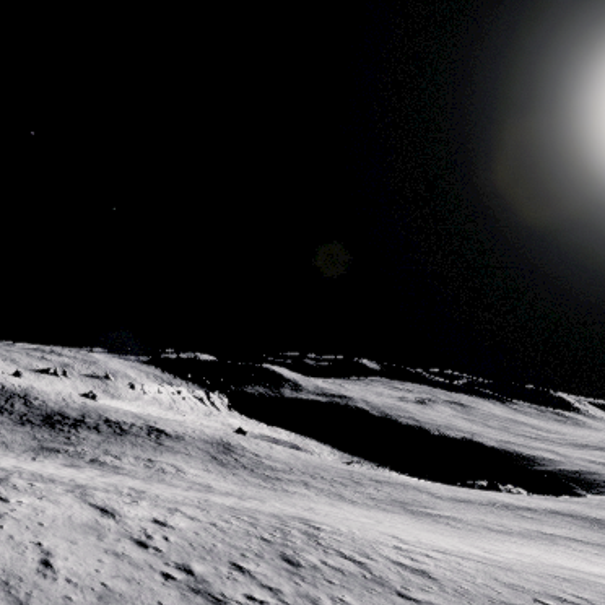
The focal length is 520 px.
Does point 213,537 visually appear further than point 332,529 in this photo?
No

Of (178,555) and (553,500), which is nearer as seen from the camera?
(178,555)

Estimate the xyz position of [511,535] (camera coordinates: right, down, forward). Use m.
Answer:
(14.13, 16.47, 38.31)

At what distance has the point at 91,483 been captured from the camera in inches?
944

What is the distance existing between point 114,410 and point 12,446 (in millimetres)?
30468

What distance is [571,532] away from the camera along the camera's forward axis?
4570 cm

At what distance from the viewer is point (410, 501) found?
161 ft

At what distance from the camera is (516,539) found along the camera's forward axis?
36.9 meters

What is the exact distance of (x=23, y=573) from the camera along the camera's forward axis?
443 inches

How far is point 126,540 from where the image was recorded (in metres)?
14.8

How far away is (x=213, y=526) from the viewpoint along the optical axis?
18.6 metres

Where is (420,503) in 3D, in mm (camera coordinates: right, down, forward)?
(10239, 18559, 48994)

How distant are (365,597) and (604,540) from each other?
126 feet

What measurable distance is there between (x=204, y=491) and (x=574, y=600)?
2448cm

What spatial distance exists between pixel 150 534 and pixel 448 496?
4553 cm

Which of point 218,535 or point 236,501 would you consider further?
point 236,501

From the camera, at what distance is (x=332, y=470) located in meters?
61.4

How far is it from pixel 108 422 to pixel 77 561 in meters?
56.8

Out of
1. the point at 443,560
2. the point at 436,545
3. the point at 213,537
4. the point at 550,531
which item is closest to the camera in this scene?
the point at 213,537

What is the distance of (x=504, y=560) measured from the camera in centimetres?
2439

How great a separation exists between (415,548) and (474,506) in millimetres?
32564

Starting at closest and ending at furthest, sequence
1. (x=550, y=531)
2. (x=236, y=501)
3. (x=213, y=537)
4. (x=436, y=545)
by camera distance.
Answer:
(x=213, y=537) < (x=436, y=545) < (x=236, y=501) < (x=550, y=531)

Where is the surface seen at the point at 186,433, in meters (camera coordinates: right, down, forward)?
(-15.57, 17.46, 66.25)
